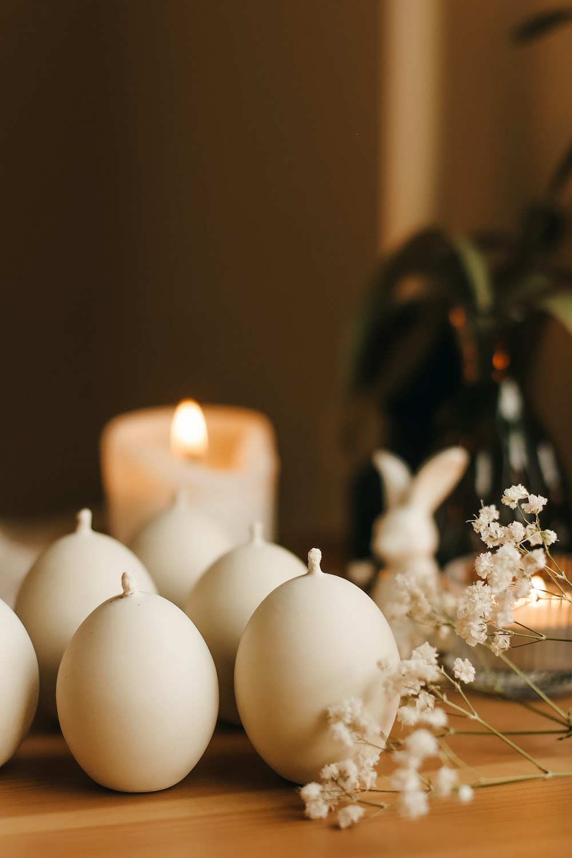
The flower stem at x=492, y=729 lies at a distance from the white pillar candle at x=197, y=473 of about 220 millimeters.
Looking at the flower stem at x=492, y=729 and the ceramic bunny figurine, the one further back is the ceramic bunny figurine.
A grasp on the white egg-shaped candle at x=309, y=670 requires a jaw opening of about 47 millimeters.
The distance separating the white egg-shaped candle at x=309, y=670 and the ceramic bunny figurine at x=410, y=528 is roughly 124 millimeters.
In camera coordinates, the white flower cluster at x=503, y=569 has a depth of 394 millimeters.
